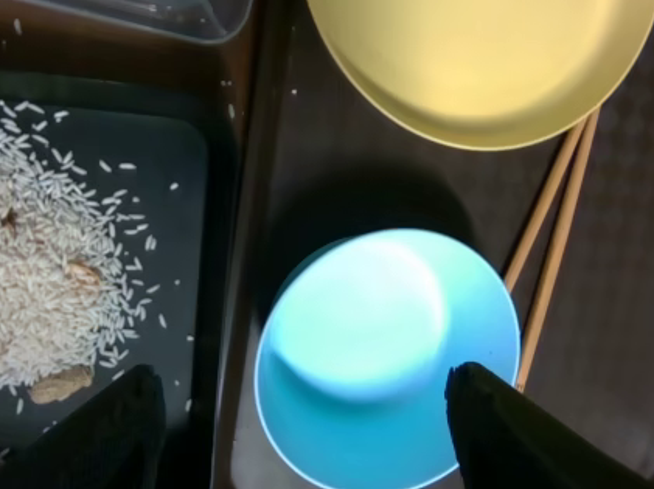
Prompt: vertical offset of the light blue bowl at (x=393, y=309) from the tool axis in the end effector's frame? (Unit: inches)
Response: 3.4 in down

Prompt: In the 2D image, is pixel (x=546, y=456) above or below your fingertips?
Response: below

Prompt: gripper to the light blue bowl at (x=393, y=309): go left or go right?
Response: right

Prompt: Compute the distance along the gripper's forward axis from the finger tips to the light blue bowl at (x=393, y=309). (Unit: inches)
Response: around 5.5 in

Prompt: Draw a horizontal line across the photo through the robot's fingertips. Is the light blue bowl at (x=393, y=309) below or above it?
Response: above

